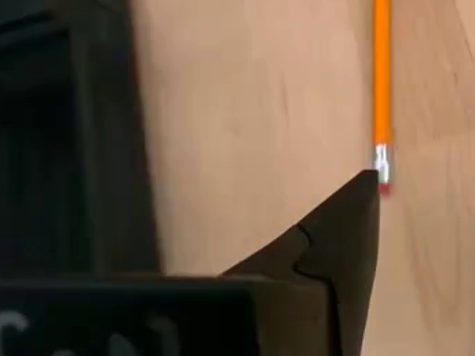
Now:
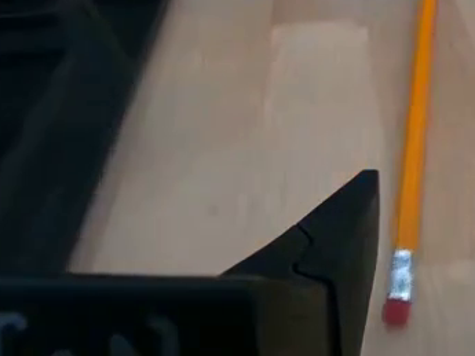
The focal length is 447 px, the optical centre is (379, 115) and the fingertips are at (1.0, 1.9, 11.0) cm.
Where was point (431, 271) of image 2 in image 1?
[403, 154]
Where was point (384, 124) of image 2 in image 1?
[354, 28]
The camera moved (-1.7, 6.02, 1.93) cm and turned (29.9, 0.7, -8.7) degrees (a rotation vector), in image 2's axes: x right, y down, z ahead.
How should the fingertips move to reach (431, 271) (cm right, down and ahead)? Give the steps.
Match in image 1: (403, 154)
Lens distortion: small
Corrected for the turn = (403, 154) rotated by (-29.9, -0.7, 8.7) degrees = (374, 429)
Parallax in y = 429 − 271 = 158 px
Pixels from centre = 429 − 115 = 314 px
Depth = (focal length × move down − pixels from centre × move ahead) ÷ parallax = (447 × 6.02 − 314 × 1.93) ÷ 158 = (2690.94 − 606.02) ÷ 158 = 2084.92 ÷ 158 = 13.2 cm
Right of the camera = (x − centre x) × depth ÷ focal length = (431 − 379) × 13.2 ÷ 447 = 1.5 cm
Down from the camera = (y − centre y) × depth ÷ focal length = (271 − 115) × 13.2 ÷ 447 = 4.6 cm
From the fingertips = (right, down, depth) − fingertips = (1.5, 4.6, 13.2) − (1.0, 1.9, 11.0) = (0.5, 2.7, 2.2) cm
Between the fingers? no
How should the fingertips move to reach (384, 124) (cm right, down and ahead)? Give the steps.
Match in image 1: (354, 28)
Lens distortion: small
Corrected for the turn = (354, 28) rotated by (-29.9, -0.7, 8.7) degrees = (343, 264)
Parallax in y = 264 − 124 = 140 px
Pixels from centre = 264 − 115 = 149 px
Depth = (focal length × move down − pixels from centre × move ahead) ÷ parallax = (447 × 6.02 − 149 × 1.93) ÷ 140 = (2690.94 − 287.57) ÷ 140 = 2403.37 ÷ 140 = 17.2 cm
Right of the camera = (x − centre x) × depth ÷ focal length = (384 − 379) × 17.2 ÷ 447 = 0.2 cm
Down from the camera = (y − centre y) × depth ÷ focal length = (124 − 115) × 17.2 ÷ 447 = 0.3 cm
From the fingertips = (right, down, depth) − fingertips = (0.2, 0.3, 17.2) − (1.0, 1.9, 11.0) = (-0.8, -1.6, 6.2) cm
Between the fingers? no
